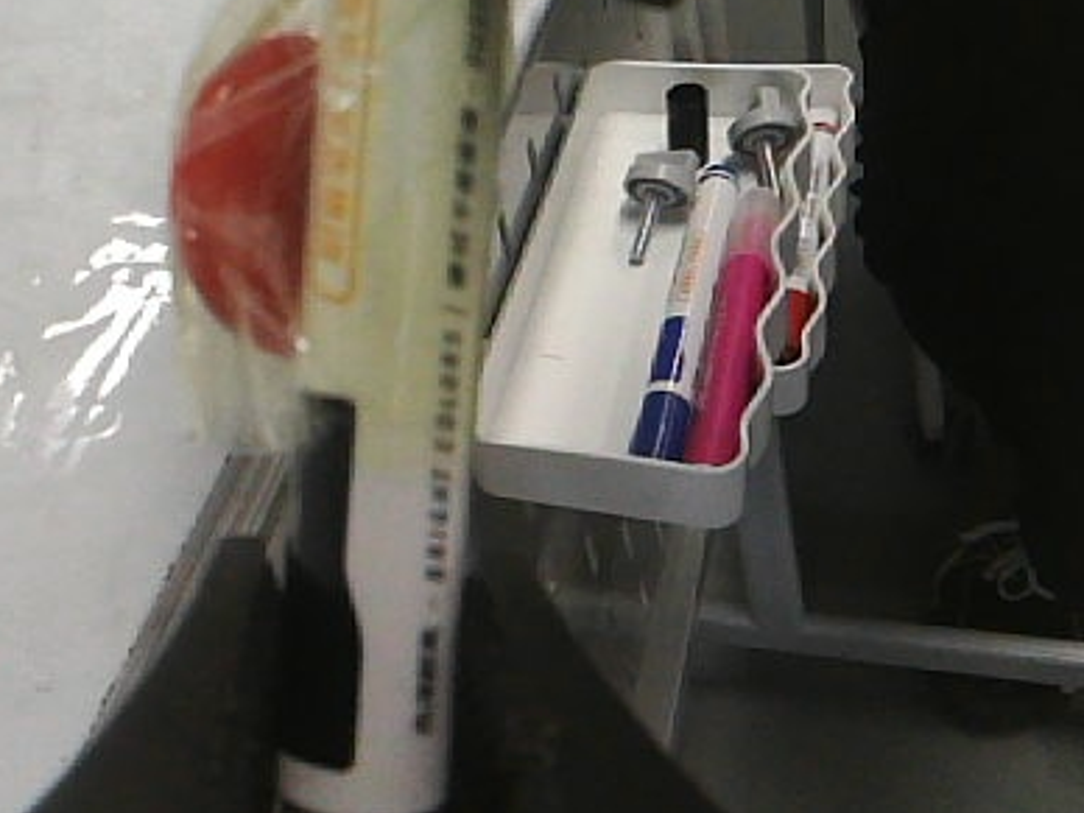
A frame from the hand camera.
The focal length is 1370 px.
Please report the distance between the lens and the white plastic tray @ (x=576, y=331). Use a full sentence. Looking through the camera, the white plastic tray @ (x=576, y=331) is about 47.6 centimeters away.
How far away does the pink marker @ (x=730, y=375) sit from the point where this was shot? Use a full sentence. The z-distance from the camera to the pink marker @ (x=730, y=375) is 43.1 centimeters.
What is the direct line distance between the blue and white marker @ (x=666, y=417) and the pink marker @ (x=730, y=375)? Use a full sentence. The estimated distance from the pink marker @ (x=730, y=375) to the blue and white marker @ (x=666, y=417) is 2.5 centimeters.
